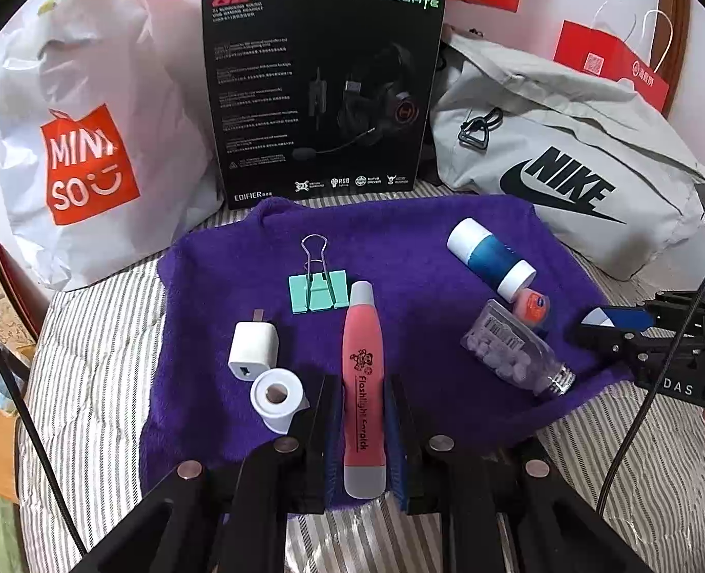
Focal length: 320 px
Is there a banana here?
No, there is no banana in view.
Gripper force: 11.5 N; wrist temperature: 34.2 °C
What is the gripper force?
11.5 N
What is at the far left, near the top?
It is a white plastic bag with a red Miniso logo.
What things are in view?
Bags, headset box, purple cloth, binder clip, earpick, charger, white roll, small bottles, gripper
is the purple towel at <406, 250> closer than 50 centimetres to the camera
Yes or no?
Yes
